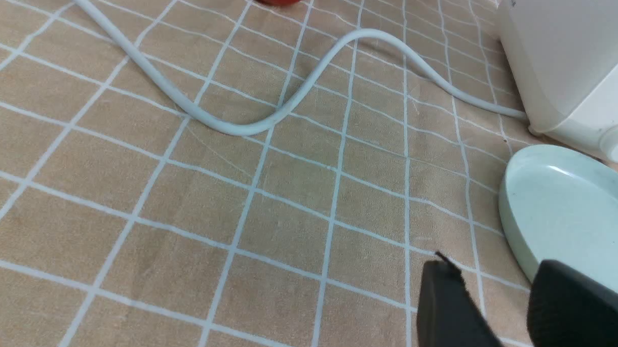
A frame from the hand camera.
camera range to the tablecloth at (274, 228) (metres): 0.239
the spot at (113, 194) depth from viewpoint (metres): 0.212
viewer distance to the spot at (605, 126) (metres): 0.364
camera depth of the spot at (437, 289) (metres): 0.098
the spot at (122, 334) depth estimate (metres): 0.177
distance camera to the spot at (418, 229) (metres): 0.284
the spot at (240, 91) or the spot at (180, 236) farther away: spot at (240, 91)
